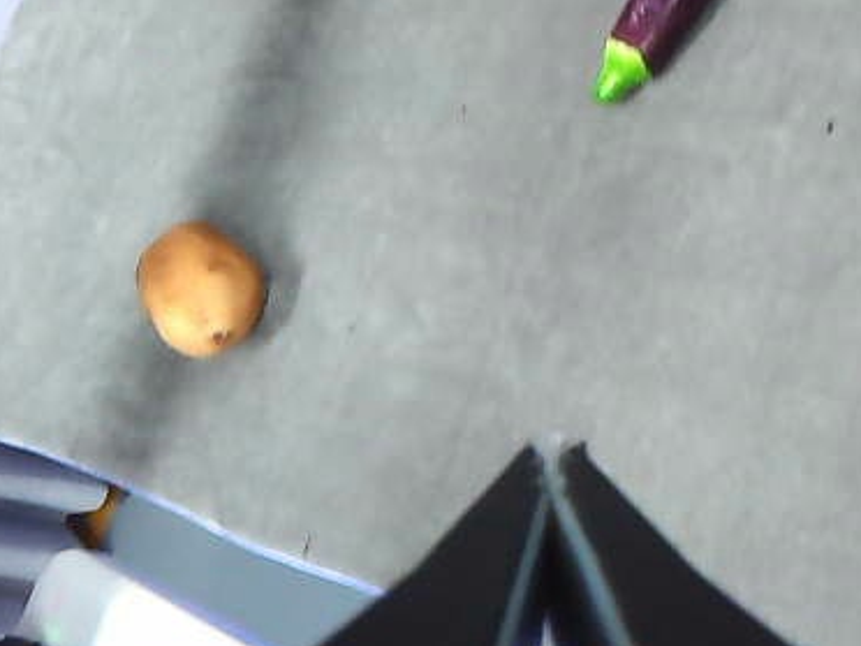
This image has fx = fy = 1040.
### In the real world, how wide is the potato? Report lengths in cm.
8

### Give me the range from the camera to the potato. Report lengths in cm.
57

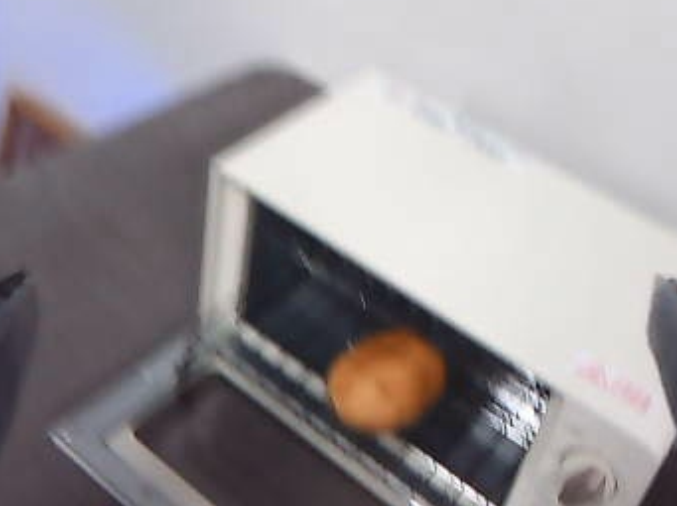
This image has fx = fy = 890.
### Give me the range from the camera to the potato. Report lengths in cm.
61

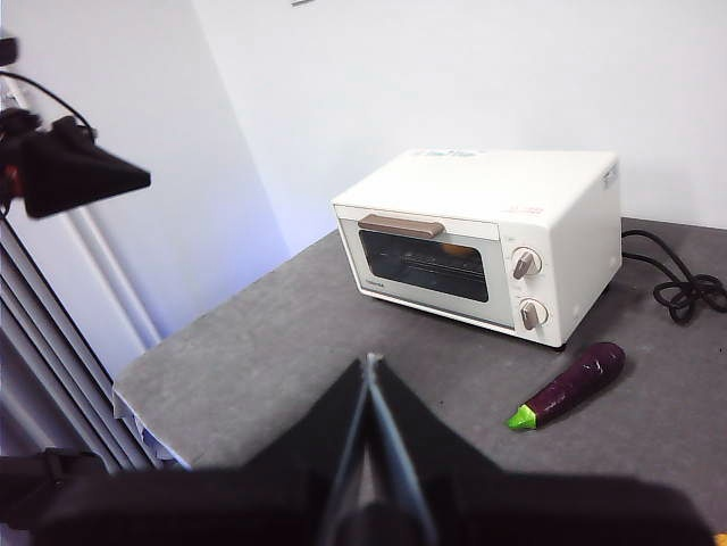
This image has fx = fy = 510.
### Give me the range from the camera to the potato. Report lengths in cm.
68

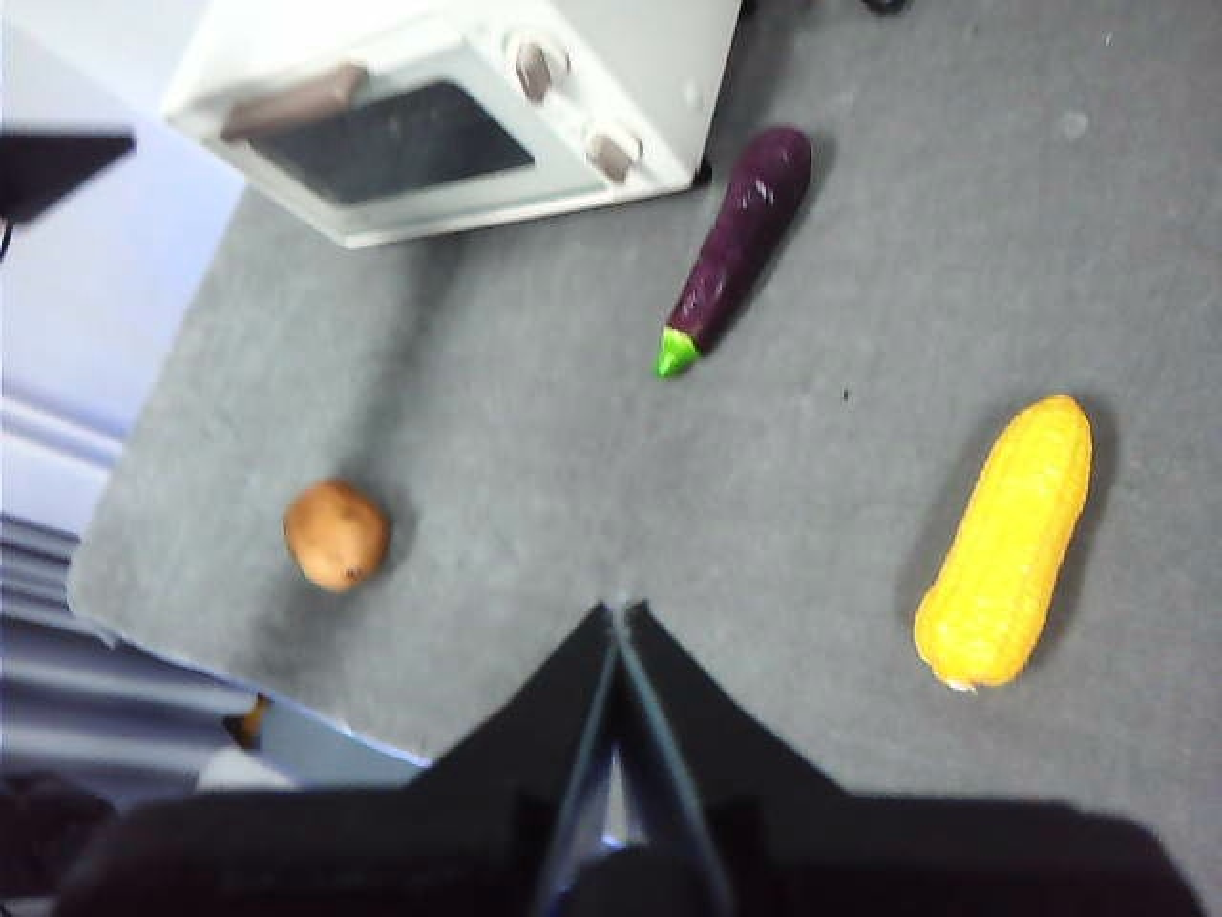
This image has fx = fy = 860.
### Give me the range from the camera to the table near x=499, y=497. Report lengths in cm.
58

